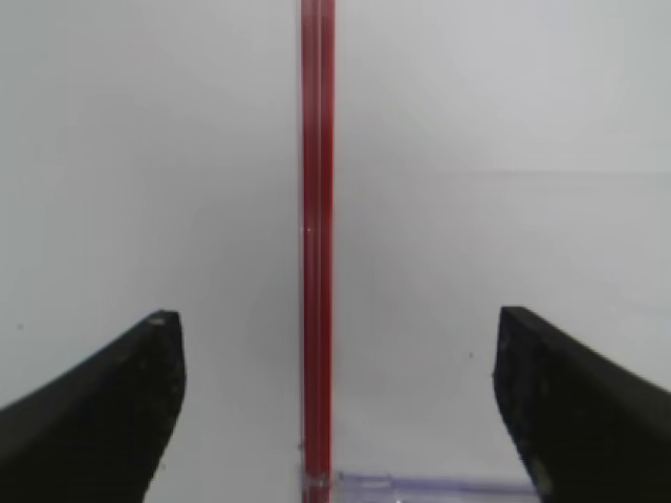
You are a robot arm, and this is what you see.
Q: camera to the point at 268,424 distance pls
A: 0.210 m.
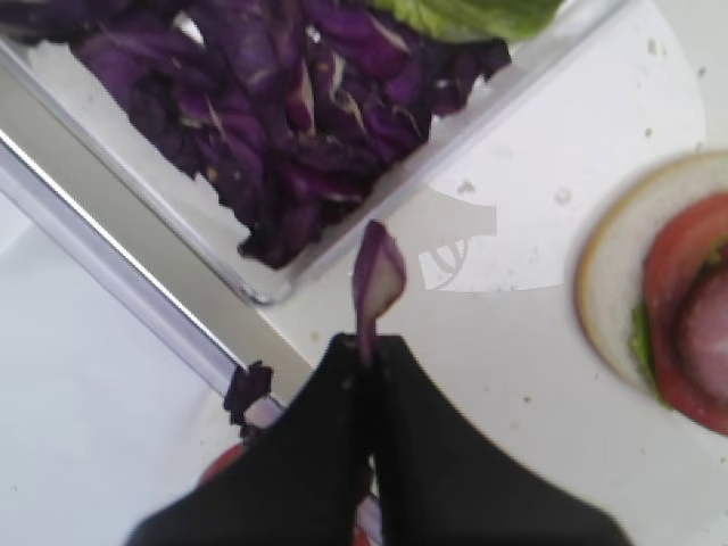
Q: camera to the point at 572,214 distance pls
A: 0.205 m.
